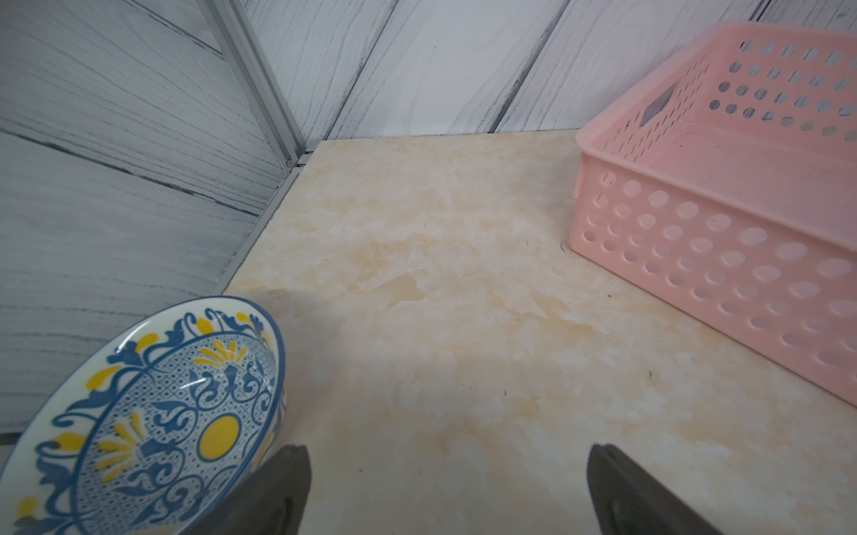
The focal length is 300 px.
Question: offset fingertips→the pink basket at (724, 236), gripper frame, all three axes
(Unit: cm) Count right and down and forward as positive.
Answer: 14.8, -3.7, 8.6

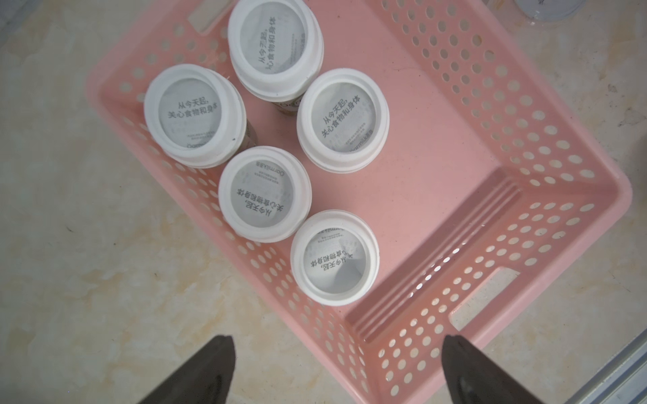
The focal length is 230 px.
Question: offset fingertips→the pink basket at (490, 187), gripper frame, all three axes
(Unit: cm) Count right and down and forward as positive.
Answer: 17.1, -0.1, 16.3

